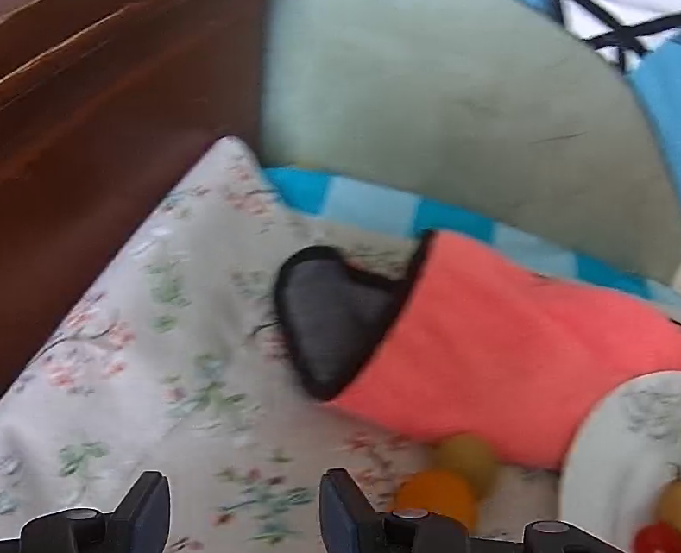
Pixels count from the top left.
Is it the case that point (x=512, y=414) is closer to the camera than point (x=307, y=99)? yes
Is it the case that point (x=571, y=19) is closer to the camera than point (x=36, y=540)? no
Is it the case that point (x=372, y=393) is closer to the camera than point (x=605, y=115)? yes
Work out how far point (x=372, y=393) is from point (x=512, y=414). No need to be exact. Estimated: 6cm.
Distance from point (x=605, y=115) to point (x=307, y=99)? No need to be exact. Around 19cm.
